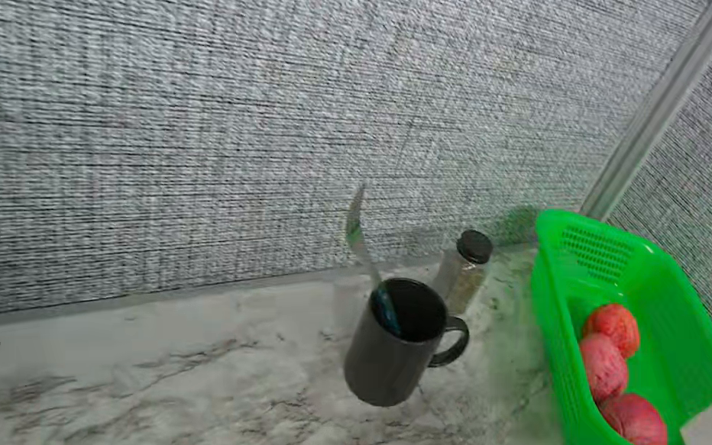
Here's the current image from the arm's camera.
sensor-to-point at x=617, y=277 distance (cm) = 74.5
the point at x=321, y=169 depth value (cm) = 59.4
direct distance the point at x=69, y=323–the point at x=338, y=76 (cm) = 31.0
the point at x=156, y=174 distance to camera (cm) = 53.7
